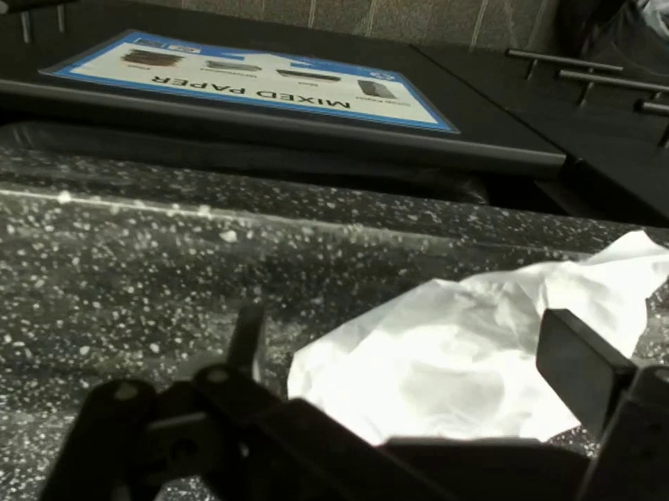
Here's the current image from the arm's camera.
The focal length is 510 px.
### how far away is the point at (362,137) from the camera in this shot
Roughly is fine.
roughly 344 mm

### Find the distance between the point at (168,422) and the camera. Roughly is fine.
roughly 106 mm

### More than 300 mm between the camera and the point at (412,79)?
yes

### Distance of the point at (37,154) from the lens? Roughly is fine.
roughly 180 mm

### how far between the point at (602,158) and the point at (610,251)
Roughly is fine.
roughly 197 mm

